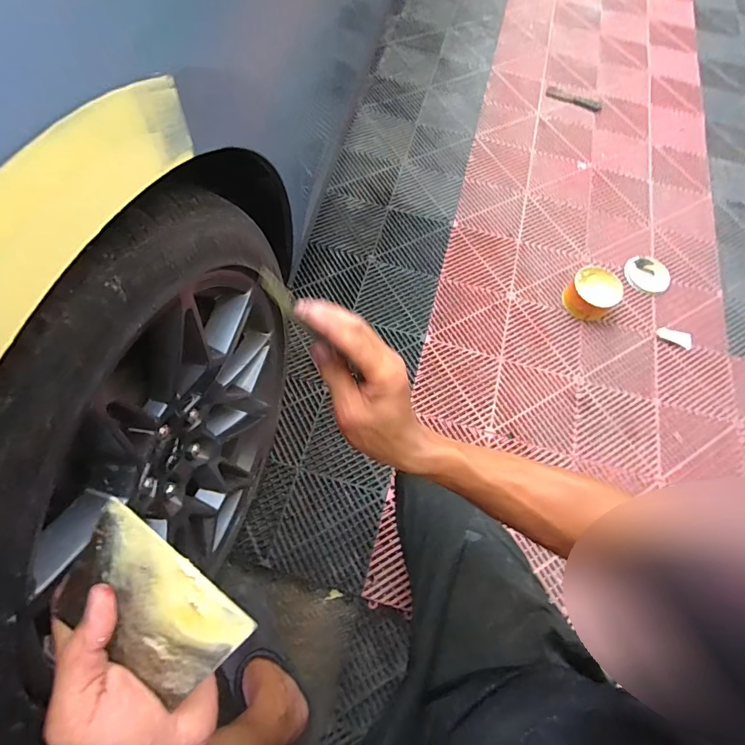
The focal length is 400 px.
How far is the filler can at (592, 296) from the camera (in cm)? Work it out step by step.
Opposite edges: (611, 271), (576, 318)
Actual span: about 15.1 cm
Apparent span = sqrt((611 - 576)^2 + (318 - 271)^2) = 59 px
Depth = focal length * actual span / apparent span = 400 * 15.1 / 59 = 102.4 cm
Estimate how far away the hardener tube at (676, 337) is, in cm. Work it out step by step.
Opposite edges: (656, 329), (692, 344)
Actual span: about 9.8 cm
Apparent span = sqrt((692 - 656)^2 + (344 - 329)^2) = 39 px
Depth = focal length * actual span / apparent span = 400 * 9.8 / 39 = 100.5 cm
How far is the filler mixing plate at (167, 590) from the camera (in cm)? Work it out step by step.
Opposite edges: (82, 550), (217, 668)
Actual span: about 11.4 cm
Apparent span = sqrt((217 - 82)^2 + (668 - 550)^2) = 179 px
Depth = focal length * actual span / apparent span = 400 * 11.4 / 179 = 25.5 cm
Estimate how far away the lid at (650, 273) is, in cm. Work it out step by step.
Opposite edges: (623, 275), (670, 275)
Actual span: about 12.8 cm
Apparent span = 670 - 623 = 47 px
Depth = focal length * actual span / apparent span = 400 * 12.8 / 47 = 108.9 cm
